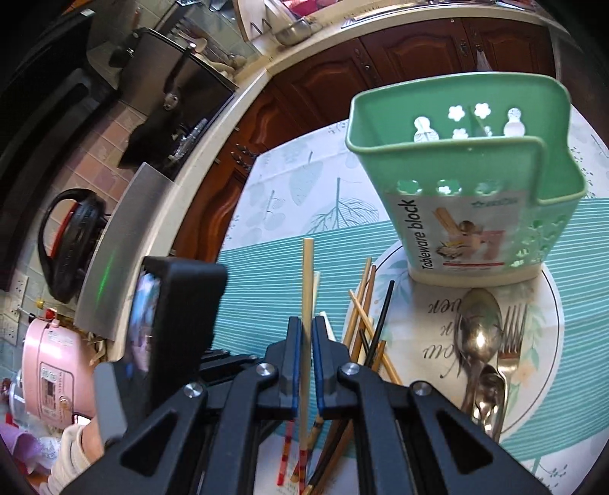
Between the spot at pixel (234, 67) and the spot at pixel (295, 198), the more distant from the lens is the spot at pixel (234, 67).
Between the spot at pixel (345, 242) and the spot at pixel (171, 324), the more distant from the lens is the spot at pixel (345, 242).
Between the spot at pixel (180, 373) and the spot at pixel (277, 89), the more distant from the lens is the spot at pixel (277, 89).
